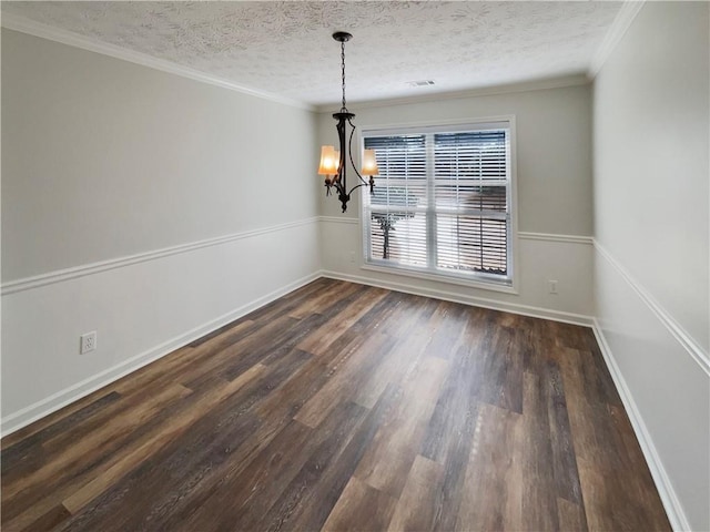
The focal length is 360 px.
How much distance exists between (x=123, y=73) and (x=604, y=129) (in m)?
3.69

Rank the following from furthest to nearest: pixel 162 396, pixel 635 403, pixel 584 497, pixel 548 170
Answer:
pixel 548 170
pixel 162 396
pixel 635 403
pixel 584 497

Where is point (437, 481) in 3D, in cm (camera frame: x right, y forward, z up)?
(41, 179, -108)

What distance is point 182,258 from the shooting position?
325 centimetres

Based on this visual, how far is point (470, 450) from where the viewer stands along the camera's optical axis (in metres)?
1.99

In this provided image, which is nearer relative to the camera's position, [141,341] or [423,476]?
[423,476]

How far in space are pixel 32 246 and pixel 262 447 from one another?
1901 millimetres

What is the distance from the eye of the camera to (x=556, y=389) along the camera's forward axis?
8.30ft

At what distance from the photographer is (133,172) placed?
2779 millimetres

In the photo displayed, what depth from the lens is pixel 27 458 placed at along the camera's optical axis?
1991mm

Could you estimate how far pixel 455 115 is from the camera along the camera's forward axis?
158 inches

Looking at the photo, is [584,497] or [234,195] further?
[234,195]

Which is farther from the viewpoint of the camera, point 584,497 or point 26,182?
point 26,182

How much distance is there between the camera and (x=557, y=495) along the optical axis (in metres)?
1.68

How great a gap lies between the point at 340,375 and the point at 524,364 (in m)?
1.49

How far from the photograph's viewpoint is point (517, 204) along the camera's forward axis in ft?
12.5

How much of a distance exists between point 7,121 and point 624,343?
13.4ft

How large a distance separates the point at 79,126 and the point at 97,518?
2343 millimetres

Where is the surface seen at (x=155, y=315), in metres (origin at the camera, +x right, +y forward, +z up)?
(-1.70, 3.05, -0.42)

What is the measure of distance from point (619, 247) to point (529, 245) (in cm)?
136

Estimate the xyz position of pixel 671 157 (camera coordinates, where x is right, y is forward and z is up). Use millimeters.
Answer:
(1354, 1529, 462)

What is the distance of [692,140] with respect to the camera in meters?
1.33

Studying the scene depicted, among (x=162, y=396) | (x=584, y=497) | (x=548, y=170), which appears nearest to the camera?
(x=584, y=497)
